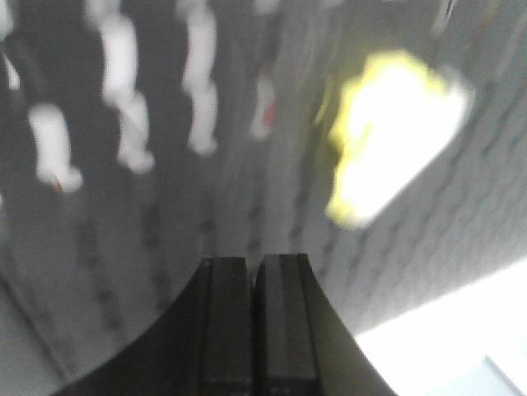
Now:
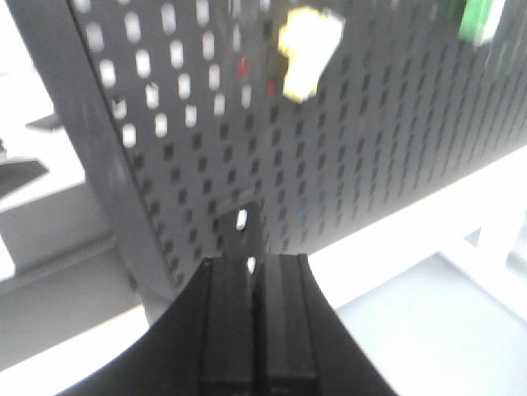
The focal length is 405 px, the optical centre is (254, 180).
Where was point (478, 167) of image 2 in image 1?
[513, 258]
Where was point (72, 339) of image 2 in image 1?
out of view
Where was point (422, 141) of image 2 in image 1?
[468, 237]
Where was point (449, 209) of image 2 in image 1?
[474, 311]
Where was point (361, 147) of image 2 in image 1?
[393, 247]
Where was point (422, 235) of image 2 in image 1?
[439, 345]
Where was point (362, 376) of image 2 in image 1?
on the gripper
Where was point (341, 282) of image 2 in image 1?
out of view
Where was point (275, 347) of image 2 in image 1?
on the gripper
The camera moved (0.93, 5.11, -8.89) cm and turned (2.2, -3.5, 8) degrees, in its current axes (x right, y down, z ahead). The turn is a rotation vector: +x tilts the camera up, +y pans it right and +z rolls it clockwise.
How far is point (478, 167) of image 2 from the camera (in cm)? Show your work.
Match in image 1: (513, 258)
Lens distortion: small
With the camera's turn undone = (513, 258) rotated by (-2.2, 3.5, -8) degrees = (561, 237)
Shift in x = 561 − 478 = 83 px
Pixels from centre = 561 − 254 = 307 px
Depth = (focal length × move right − pixels from centre × move ahead) / shift = (405 × 0.93 − 307 × (-8.89)) / 83 = (376.65 − (-2729.23)) / 83 = 3105.88 / 83 = 37.4 cm
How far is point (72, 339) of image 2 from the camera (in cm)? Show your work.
Match in image 1: out of view, so can't triangulate
Estimated depth ≈ 28.9 cm
